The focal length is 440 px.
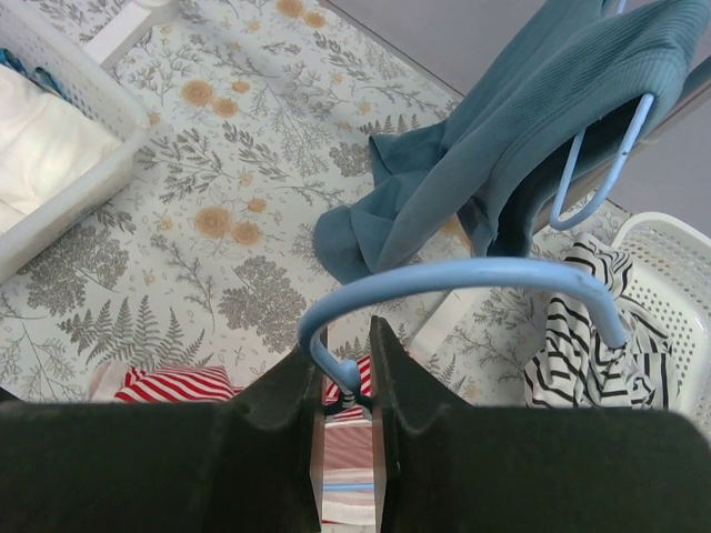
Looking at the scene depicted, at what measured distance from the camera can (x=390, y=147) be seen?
0.571 metres

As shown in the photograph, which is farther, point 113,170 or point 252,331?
point 252,331

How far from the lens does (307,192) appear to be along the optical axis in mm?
542

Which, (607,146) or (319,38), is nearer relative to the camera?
(607,146)

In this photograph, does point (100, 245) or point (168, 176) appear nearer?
point (100, 245)

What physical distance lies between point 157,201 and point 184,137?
9.2 cm

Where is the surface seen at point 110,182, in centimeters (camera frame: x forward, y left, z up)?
(44.8, 25.4, 9.2)

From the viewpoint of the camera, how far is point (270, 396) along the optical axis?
0.265ft

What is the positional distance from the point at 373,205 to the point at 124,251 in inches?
11.32

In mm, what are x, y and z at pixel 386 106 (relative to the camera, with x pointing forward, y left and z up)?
(606, -42, 230)

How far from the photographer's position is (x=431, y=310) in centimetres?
52.4

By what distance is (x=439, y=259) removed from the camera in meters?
0.549

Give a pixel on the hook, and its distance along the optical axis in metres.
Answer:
(467, 275), 0.076 metres

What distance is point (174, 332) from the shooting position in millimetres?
462

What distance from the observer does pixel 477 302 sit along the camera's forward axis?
0.540 metres

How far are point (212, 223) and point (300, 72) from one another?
0.252 m

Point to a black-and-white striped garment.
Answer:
(589,344)

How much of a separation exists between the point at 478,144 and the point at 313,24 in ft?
1.557

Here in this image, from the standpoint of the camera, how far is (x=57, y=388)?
42.6 centimetres
